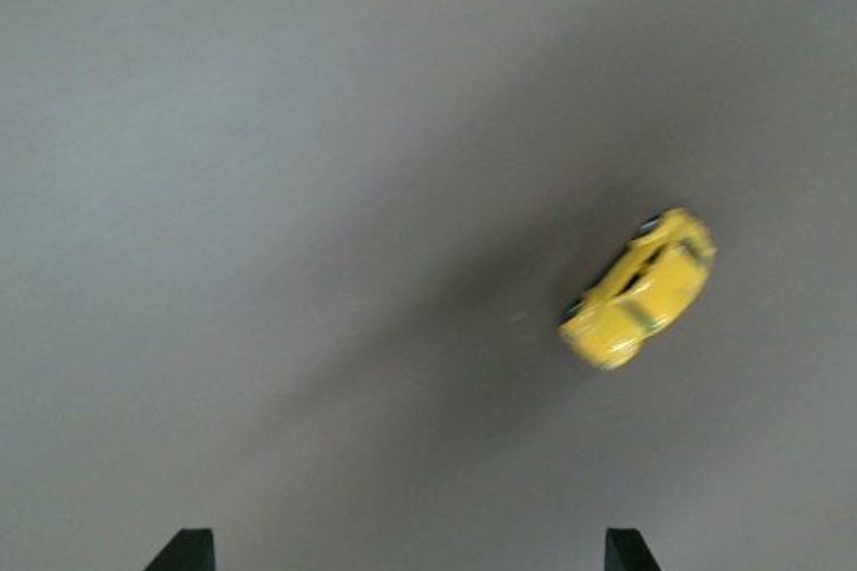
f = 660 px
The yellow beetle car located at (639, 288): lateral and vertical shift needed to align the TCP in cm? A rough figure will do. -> right: 12 cm / up: 4 cm
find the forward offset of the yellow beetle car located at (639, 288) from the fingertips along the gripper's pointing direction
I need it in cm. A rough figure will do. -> 23 cm
